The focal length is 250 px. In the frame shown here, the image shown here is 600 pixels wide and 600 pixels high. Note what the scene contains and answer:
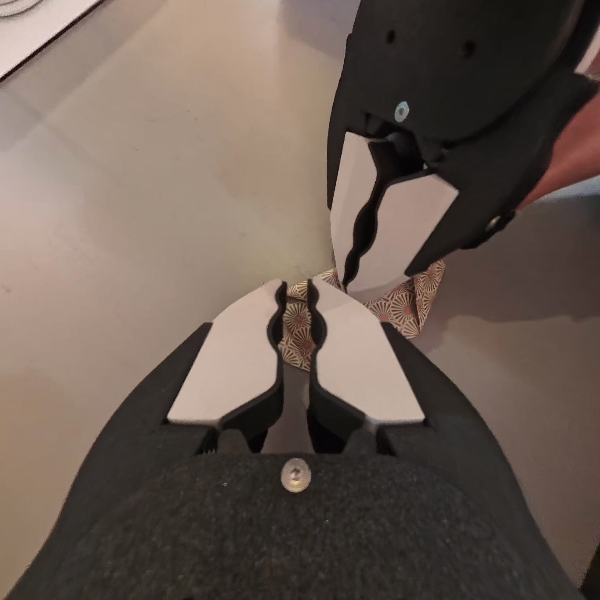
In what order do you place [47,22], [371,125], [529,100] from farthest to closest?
[47,22] → [371,125] → [529,100]

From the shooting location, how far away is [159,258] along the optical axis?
0.613 feet

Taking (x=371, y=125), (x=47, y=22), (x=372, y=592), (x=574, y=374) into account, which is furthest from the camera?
(x=47, y=22)

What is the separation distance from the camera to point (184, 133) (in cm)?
21.2

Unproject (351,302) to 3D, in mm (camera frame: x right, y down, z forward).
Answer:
(22, 1, 105)

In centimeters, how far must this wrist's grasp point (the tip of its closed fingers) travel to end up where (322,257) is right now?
4.8

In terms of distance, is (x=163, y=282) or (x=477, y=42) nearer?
(x=477, y=42)

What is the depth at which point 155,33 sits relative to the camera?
24.0 centimetres

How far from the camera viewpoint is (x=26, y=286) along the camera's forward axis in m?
0.186

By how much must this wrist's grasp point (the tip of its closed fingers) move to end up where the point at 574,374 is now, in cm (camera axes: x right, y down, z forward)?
(17.3, 5.7, 1.4)

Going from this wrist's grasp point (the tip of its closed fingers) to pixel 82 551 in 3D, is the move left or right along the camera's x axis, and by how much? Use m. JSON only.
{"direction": "left", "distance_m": 0.033}

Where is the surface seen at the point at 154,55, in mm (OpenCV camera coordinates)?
(-135, -227, 234)

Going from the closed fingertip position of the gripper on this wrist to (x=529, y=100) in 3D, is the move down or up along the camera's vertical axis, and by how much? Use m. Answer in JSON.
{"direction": "up", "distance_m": 0.043}

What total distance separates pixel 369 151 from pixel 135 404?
5.01 inches

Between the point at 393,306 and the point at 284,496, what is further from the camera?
the point at 393,306

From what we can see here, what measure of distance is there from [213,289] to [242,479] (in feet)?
0.483

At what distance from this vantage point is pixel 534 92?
0.065 metres

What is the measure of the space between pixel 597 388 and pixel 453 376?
0.086 metres

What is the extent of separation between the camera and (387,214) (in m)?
0.112

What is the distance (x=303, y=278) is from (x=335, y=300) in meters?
0.075

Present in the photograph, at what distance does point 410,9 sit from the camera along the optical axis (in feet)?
0.260

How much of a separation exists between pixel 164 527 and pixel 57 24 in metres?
0.418

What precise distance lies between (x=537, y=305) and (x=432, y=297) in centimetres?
6.8

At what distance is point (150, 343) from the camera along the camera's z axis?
0.567 feet

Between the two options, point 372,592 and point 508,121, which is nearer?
point 372,592

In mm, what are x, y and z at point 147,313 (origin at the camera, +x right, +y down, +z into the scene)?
(-107, 9, 178)

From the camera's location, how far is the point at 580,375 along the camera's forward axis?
0.515ft
